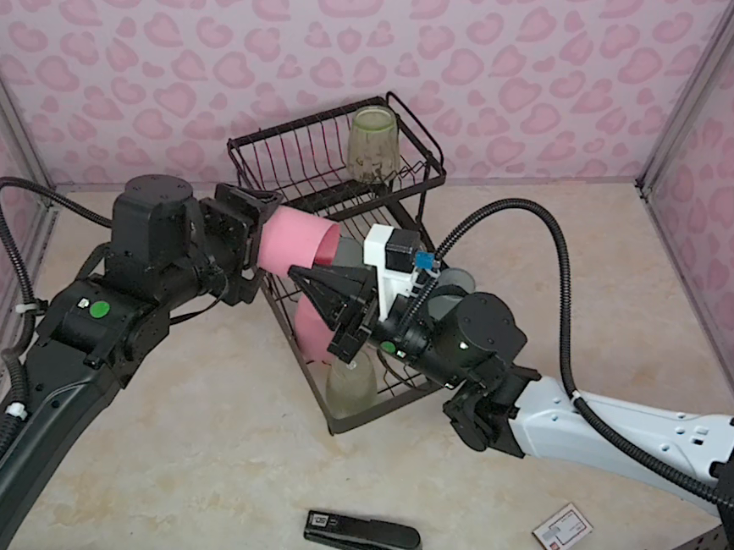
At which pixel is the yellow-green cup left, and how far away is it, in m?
(373, 130), 0.912 m
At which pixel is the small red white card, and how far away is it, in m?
(566, 527), 0.822 m
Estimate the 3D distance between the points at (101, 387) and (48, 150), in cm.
83.7
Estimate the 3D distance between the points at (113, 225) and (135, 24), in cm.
60.2
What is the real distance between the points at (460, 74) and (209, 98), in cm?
43.8
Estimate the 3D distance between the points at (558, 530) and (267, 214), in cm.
57.3
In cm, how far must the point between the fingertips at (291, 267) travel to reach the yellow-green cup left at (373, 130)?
33.2
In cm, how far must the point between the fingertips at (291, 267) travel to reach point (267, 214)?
6.4
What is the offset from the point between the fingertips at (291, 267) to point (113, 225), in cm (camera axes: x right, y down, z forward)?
-14.0, -4.1, -14.2
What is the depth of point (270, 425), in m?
0.923
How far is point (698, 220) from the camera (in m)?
1.130
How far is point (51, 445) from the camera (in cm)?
45.6
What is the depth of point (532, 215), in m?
0.604
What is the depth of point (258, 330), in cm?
102.2
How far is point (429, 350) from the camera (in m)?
0.625
